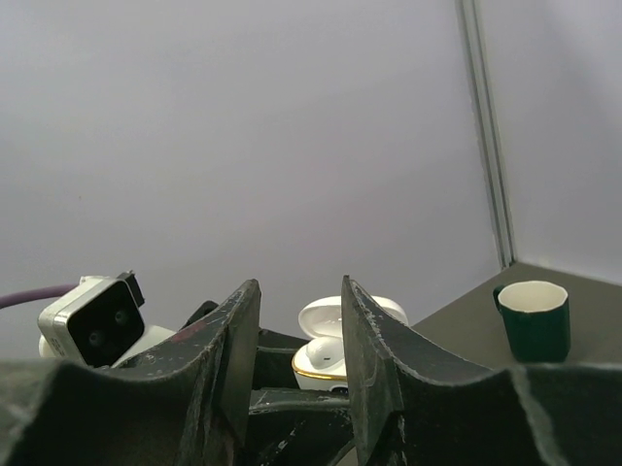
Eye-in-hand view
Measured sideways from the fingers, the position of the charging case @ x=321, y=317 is 0.9 centimeters to the right.
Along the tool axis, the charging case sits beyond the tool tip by 0.8 centimeters.
